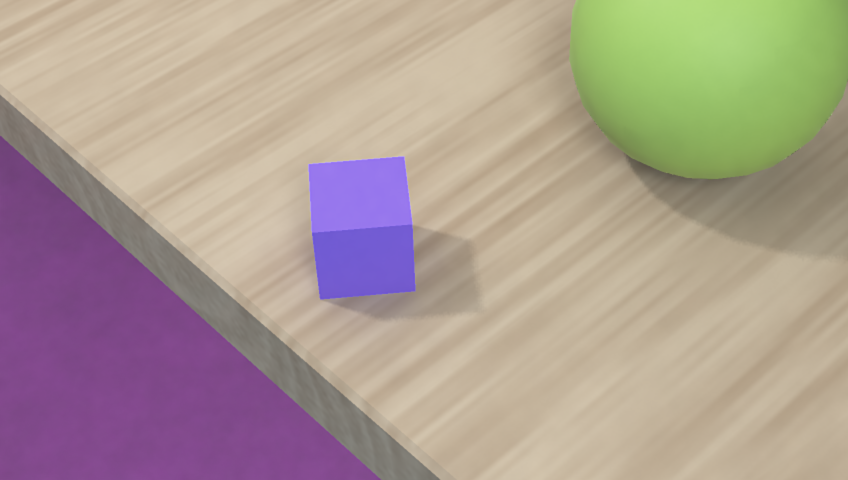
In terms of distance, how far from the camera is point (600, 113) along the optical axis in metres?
0.389

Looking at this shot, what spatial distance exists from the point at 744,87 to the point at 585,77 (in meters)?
0.047

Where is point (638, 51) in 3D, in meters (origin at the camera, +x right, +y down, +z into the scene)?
(0.057, -0.050, 0.368)

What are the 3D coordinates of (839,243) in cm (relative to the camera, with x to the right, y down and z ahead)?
(11.8, 0.1, 39.3)

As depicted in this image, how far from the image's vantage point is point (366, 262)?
0.374m

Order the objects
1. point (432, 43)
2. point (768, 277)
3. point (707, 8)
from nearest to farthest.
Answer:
point (707, 8), point (768, 277), point (432, 43)

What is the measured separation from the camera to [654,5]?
365mm

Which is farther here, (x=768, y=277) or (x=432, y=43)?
(x=432, y=43)

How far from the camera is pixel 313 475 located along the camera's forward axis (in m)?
1.348

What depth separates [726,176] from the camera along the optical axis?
0.391 m

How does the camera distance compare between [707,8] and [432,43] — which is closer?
[707,8]

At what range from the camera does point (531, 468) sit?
13.48 inches

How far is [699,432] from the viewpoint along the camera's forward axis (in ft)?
1.144

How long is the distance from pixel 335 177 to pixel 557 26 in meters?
0.124

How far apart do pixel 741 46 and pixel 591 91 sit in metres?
0.047

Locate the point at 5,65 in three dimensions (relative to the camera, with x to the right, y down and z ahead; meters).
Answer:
(-0.139, -0.058, 0.458)

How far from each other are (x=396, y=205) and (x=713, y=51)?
93mm

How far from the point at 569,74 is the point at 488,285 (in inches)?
3.78

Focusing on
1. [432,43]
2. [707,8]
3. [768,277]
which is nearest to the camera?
[707,8]

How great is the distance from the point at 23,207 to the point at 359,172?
4.327 ft

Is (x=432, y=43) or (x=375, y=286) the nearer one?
(x=375, y=286)

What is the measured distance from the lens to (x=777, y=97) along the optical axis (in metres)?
0.365

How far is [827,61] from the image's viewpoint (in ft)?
1.208
